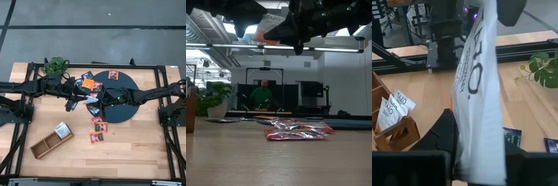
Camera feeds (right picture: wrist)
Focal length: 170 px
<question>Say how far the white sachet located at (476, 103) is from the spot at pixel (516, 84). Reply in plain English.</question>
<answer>Looks like 40.3 centimeters.</answer>
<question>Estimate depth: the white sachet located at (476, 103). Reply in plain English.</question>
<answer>Roughly 6.5 centimeters from the viewpoint.</answer>
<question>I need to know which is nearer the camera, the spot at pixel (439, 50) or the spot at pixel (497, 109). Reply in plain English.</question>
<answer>The spot at pixel (497, 109) is nearer.</answer>
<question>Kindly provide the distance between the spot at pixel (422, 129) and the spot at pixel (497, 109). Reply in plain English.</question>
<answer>~30.8 centimeters</answer>
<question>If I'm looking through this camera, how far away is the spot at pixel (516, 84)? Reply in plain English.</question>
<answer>Close to 44.8 centimeters.</answer>
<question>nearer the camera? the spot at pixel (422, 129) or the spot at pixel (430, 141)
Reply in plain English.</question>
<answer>The spot at pixel (430, 141) is in front.</answer>
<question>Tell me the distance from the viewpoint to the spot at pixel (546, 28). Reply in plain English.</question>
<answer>Roughly 267.2 centimeters.</answer>
